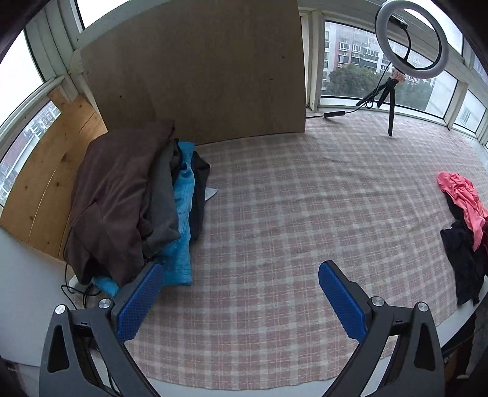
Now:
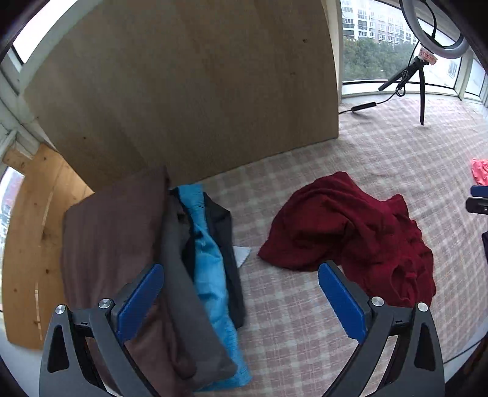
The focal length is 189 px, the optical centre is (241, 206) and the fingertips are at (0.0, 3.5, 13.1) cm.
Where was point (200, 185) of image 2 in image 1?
[193, 143]
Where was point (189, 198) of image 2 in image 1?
[184, 149]
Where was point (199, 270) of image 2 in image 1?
[177, 185]
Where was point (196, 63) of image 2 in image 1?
[205, 59]
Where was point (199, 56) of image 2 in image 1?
[208, 55]
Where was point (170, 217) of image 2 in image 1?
[168, 148]
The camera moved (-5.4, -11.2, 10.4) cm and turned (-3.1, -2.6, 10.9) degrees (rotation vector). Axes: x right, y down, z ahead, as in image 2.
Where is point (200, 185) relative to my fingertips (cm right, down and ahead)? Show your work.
Match in image 1: (193, 143)
Lens distortion: too large to triangulate
Estimated depth ~ 30.5 cm
Right of the camera ~ -6.8 cm
Down from the camera ~ -3.5 cm
From the fingertips = (right, down, depth) - fingertips = (-6.8, -3.5, 30.5) - (0.0, 3.5, 13.1) = (-6.8, -7.0, 17.4) cm
Would the fingertips close on that exact spot? no
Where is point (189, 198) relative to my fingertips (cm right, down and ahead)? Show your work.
Match in image 1: (184, 149)
Lens distortion: too large to triangulate
Estimated depth ~ 28.5 cm
Right of the camera ~ -8.1 cm
Down from the camera ~ -1.3 cm
From the fingertips = (right, down, depth) - fingertips = (-8.1, -1.3, 28.5) - (0.0, 3.5, 13.1) = (-8.1, -4.8, 15.4) cm
Would the fingertips close on that exact spot? no
